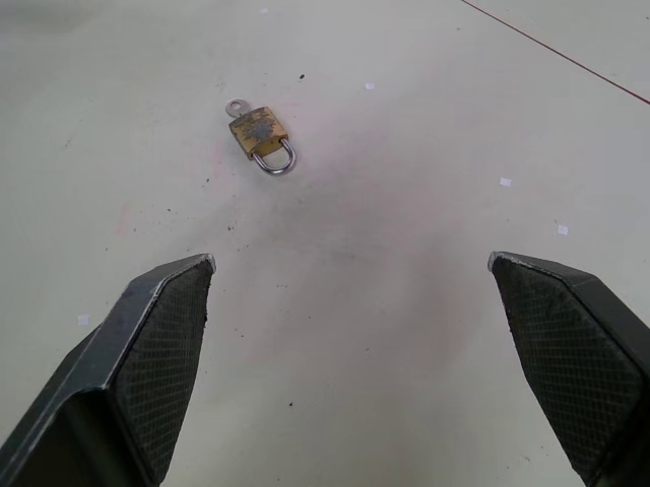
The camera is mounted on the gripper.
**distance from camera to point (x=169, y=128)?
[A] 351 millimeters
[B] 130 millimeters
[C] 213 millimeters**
[C]

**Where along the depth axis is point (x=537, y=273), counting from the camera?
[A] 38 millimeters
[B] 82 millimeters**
[B]

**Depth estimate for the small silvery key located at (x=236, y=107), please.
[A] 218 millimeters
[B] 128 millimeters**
[A]

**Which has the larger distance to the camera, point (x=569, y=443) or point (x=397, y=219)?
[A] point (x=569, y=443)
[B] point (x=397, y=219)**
[B]

